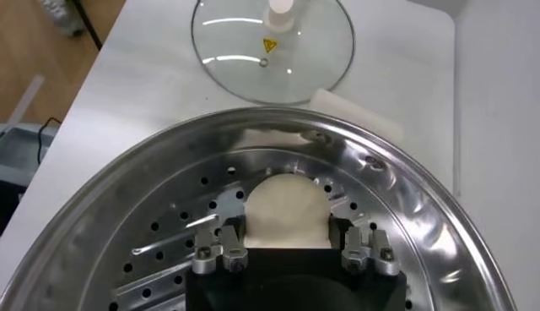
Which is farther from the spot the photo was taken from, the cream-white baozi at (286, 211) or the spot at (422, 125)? the spot at (422, 125)
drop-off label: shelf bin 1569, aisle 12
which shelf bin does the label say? bin 1569
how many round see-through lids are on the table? there's just one.
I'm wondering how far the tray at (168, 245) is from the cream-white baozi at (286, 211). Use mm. 99 millimetres
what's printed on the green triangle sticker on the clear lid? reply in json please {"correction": "the triangle sticker on the lid is yellow, not green", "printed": "a small dark mark, too small to make out"}
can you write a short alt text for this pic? a gripper with a pale, rounded bun-like thing at its tips over a shiny metal pan full of holes.
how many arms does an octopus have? eight arms
